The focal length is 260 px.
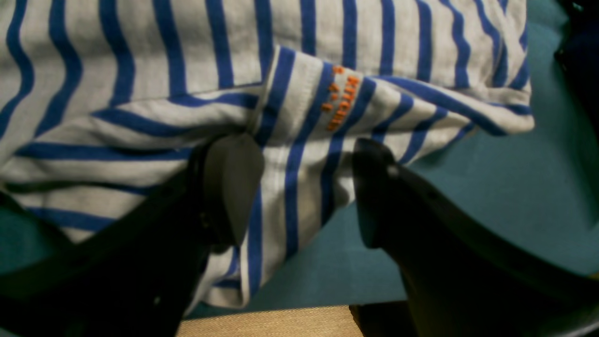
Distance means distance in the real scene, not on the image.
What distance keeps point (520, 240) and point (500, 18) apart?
126 mm

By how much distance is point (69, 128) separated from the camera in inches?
3.68

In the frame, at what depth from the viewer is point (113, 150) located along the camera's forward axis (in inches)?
3.93

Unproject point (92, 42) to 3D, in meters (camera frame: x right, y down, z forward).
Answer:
(-0.075, -0.046, 0.092)

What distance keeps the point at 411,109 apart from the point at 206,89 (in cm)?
8.9

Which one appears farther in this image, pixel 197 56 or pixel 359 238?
pixel 359 238

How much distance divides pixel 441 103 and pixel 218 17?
0.343ft

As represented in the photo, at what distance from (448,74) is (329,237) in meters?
0.099

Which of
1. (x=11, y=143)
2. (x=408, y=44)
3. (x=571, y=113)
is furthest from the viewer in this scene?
(x=571, y=113)

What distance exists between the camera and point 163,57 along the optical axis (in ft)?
0.325

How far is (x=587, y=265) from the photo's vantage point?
16.9 centimetres

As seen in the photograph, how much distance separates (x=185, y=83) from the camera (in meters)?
0.103

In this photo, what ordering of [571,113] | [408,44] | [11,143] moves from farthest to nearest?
[571,113], [408,44], [11,143]

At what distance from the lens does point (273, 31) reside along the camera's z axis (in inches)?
4.13

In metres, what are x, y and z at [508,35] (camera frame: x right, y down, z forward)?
(0.106, -0.068, 0.129)

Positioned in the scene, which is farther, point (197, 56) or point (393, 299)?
point (393, 299)

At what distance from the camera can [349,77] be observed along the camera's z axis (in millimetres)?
105

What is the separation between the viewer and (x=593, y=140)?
0.515ft

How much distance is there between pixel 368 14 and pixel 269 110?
6.2cm

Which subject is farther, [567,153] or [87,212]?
[567,153]

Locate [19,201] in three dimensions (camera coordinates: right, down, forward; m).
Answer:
(-0.104, 0.012, 0.093)

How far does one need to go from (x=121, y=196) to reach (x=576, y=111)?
0.808 feet

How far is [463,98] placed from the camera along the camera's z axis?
12.2 cm
